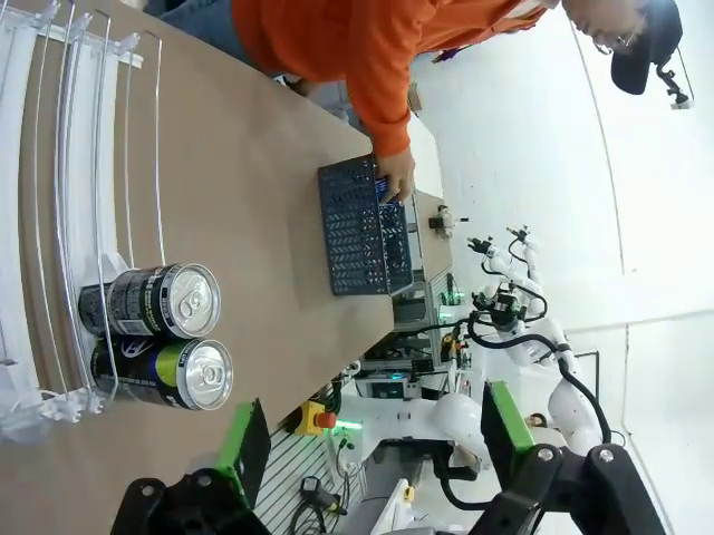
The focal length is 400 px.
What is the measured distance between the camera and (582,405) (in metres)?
0.934

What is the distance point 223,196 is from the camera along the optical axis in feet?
1.793

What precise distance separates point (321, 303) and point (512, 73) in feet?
14.328

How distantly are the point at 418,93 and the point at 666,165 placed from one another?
10.040ft

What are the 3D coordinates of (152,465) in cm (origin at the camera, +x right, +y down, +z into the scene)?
(-22.9, 21.4, 37.7)

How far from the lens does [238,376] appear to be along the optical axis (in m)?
0.544

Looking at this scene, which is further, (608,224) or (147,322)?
(608,224)

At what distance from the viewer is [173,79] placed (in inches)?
17.76

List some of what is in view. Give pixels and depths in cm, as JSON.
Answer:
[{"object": "dispenser", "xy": [77, 168], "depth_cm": 31.8}]

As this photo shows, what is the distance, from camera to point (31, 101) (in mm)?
264

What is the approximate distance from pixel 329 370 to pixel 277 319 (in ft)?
0.697

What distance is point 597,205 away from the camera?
3956 mm

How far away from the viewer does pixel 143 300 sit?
26.9 cm

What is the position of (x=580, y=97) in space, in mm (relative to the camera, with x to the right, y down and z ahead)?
(2511, -1986, 3790)

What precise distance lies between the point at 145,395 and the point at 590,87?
4953 millimetres

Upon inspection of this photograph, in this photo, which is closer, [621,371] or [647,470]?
[647,470]

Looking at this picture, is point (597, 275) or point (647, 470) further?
point (597, 275)

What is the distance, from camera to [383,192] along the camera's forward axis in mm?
805
